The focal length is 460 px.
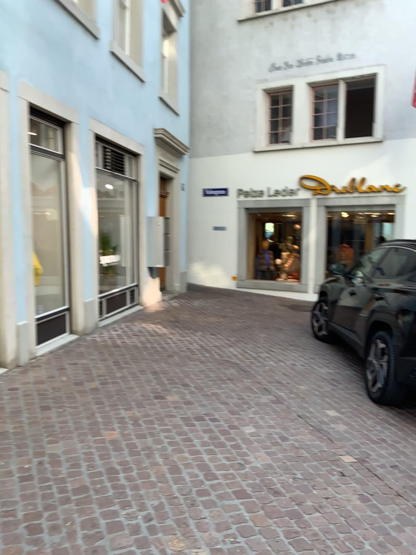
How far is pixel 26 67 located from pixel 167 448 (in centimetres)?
387

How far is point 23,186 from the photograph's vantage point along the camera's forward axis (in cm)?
450

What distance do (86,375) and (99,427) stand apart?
3.78 ft

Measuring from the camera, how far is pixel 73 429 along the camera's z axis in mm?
3232

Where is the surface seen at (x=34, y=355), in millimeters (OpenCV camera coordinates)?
(-1816, 830, 4809)

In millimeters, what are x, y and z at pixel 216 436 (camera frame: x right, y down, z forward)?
(56, 1157, 3340)

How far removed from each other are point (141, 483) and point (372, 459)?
5.41 feet

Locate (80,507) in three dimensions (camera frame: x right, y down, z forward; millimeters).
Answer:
(-661, 1189, 2371)

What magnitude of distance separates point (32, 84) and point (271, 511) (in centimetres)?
439

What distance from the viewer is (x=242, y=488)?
2688mm

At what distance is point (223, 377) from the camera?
472 centimetres

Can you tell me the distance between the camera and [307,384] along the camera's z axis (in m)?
4.74

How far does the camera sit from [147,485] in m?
2.62

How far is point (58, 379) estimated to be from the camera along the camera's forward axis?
4.20 meters

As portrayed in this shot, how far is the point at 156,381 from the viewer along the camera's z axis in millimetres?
4387

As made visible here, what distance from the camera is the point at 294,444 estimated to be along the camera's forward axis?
3.33 metres
